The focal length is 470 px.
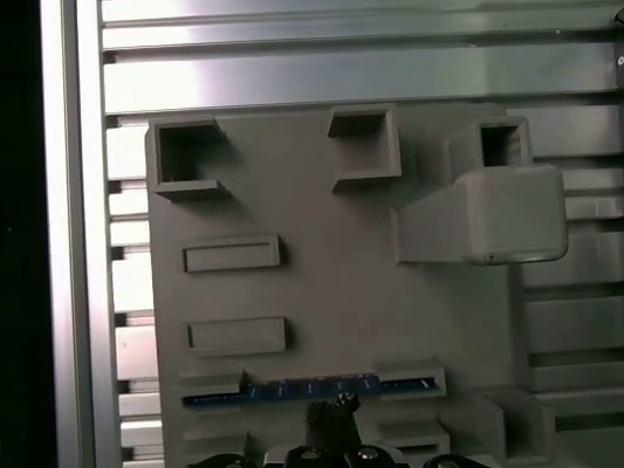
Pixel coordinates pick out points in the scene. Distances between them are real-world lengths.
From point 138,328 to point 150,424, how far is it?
0.187 ft

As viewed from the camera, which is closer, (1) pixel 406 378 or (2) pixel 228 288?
(1) pixel 406 378

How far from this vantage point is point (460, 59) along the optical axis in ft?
0.946

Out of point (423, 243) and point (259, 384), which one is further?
point (259, 384)

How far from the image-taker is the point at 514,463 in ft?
0.776

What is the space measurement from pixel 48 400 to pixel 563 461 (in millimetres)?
1060

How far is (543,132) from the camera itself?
0.289 m

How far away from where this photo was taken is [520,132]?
243 mm

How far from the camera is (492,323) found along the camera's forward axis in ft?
0.903

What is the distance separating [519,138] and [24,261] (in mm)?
1104

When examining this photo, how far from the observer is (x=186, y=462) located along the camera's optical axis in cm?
24.2

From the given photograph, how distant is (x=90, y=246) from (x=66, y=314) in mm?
43

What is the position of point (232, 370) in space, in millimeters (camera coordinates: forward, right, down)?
(265, -46, 79)

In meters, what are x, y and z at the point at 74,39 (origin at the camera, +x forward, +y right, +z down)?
(0.278, -0.145, -0.119)

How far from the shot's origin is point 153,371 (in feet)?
0.885

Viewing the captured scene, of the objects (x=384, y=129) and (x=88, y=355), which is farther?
(x=88, y=355)

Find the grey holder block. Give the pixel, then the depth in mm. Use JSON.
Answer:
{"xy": [326, 282], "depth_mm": 270}

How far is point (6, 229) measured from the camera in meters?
1.039
